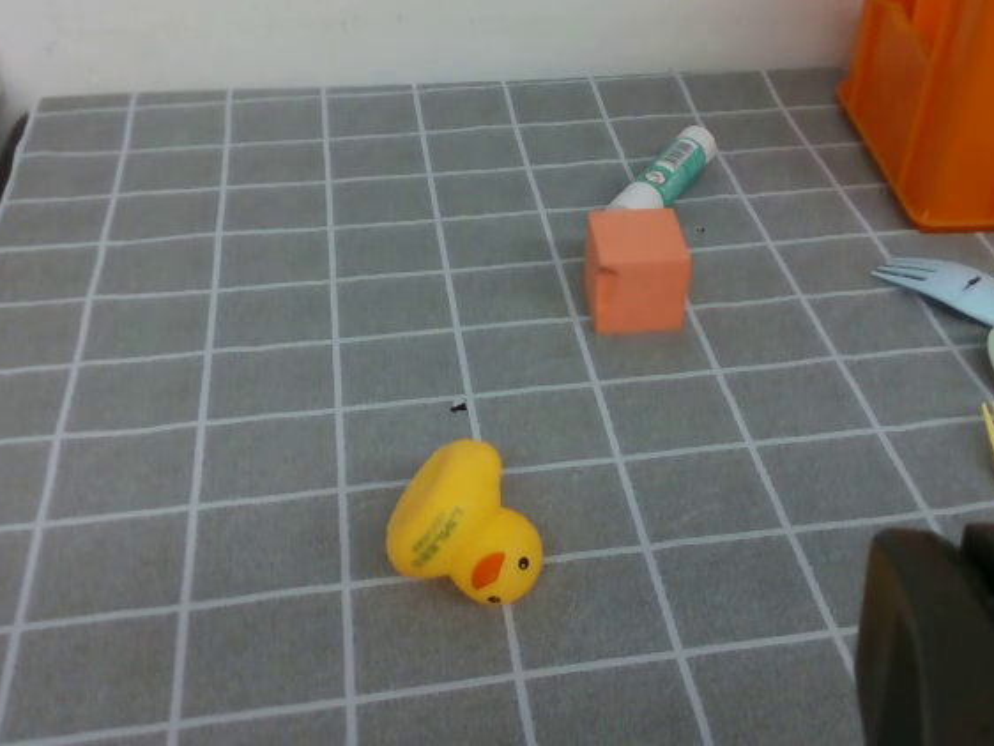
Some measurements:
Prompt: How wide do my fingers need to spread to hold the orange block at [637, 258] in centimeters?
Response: 4.4

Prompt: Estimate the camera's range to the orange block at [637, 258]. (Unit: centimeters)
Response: 42.6

